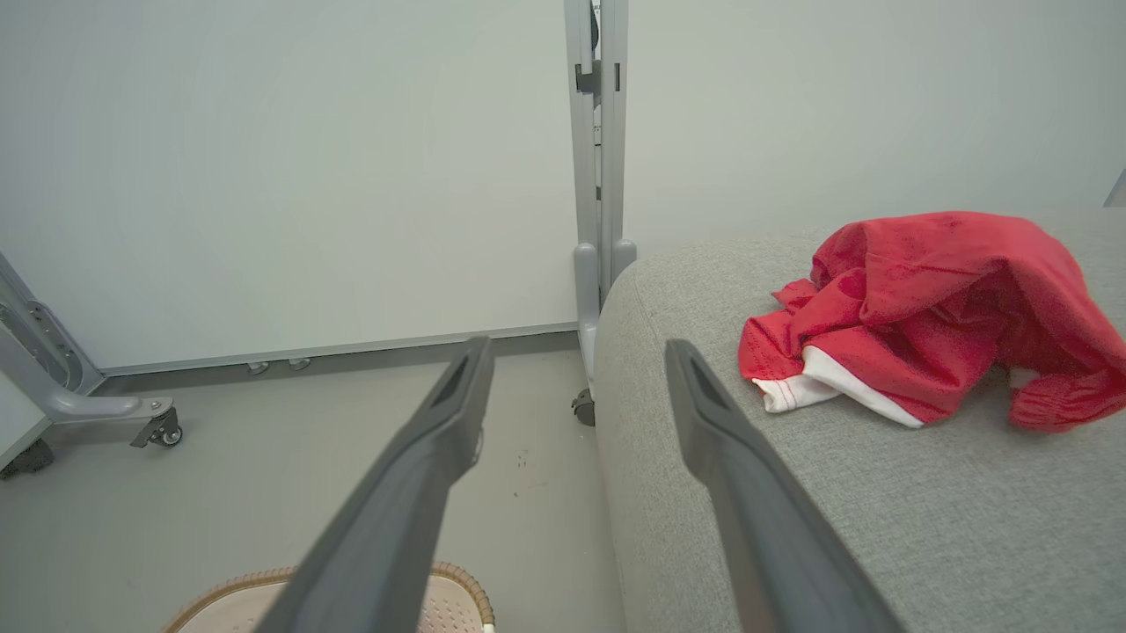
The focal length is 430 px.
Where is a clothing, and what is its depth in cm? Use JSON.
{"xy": [939, 295], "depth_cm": 20.3}
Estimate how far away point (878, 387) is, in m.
0.225
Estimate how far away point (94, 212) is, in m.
0.634
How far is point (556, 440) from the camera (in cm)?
67.5
